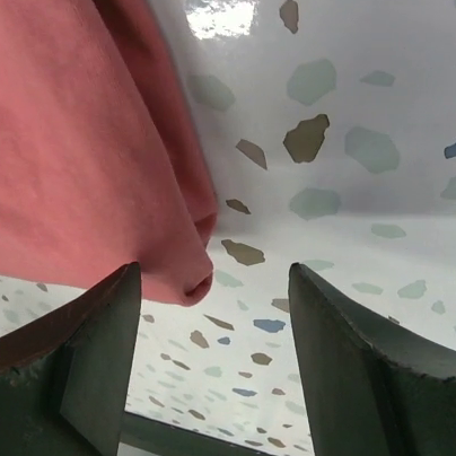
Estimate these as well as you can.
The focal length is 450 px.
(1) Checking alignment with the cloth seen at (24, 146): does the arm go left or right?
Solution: left
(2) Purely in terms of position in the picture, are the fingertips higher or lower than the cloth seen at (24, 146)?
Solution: lower
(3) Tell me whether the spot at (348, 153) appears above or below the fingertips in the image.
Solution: above
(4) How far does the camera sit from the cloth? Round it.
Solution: 15 centimetres
